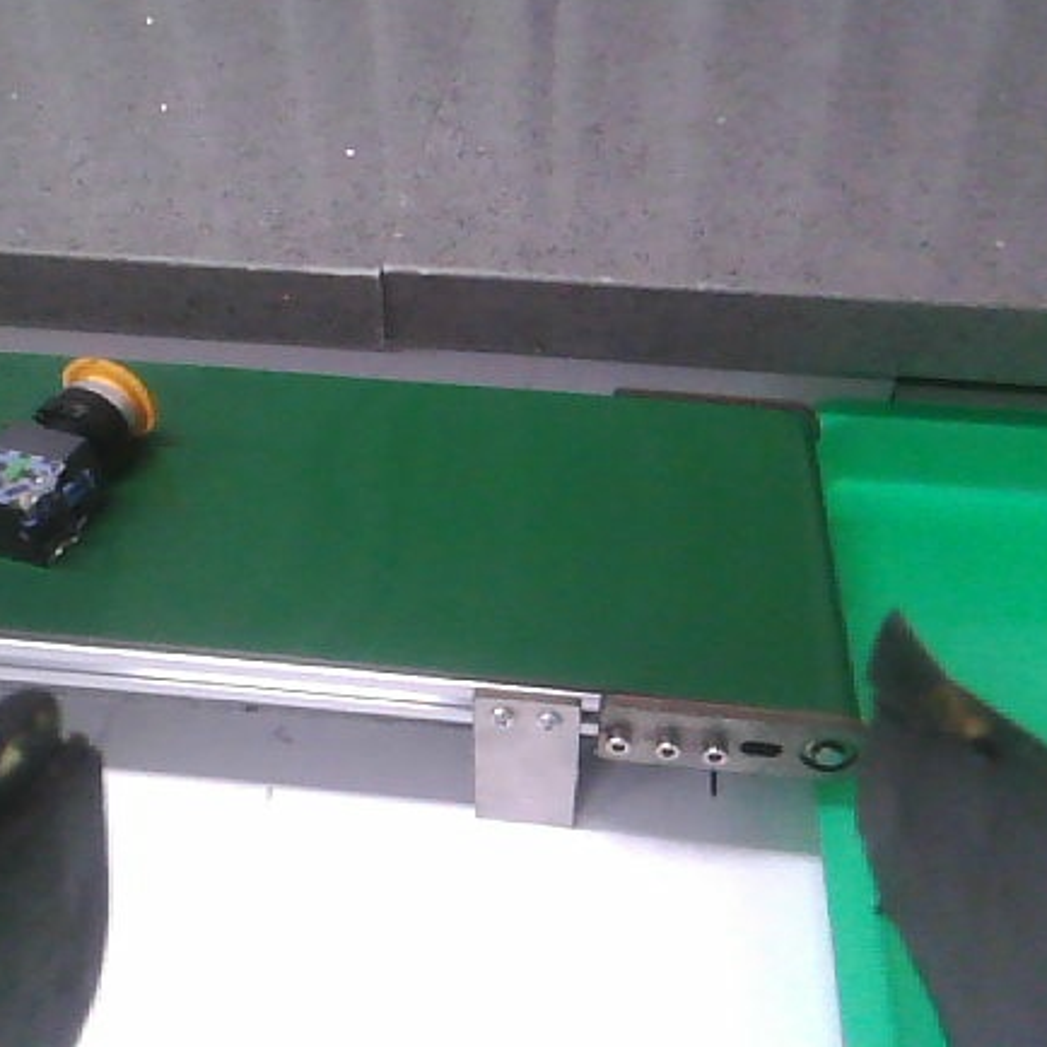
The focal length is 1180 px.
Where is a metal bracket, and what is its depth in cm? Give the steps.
Location: (522, 732)
Opposite edges: (476, 753), (577, 762)
Apparent size = sqrt((577 - 476)^2 + (762 - 753)^2) = 101 px
Actual size ≈ 3.2 cm
Depth = focal length * actual size / apparent size = 1180 * 3.2 / 101 = 37.4 cm
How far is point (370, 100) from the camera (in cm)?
65.2
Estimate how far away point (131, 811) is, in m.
0.415
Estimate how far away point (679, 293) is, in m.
0.494
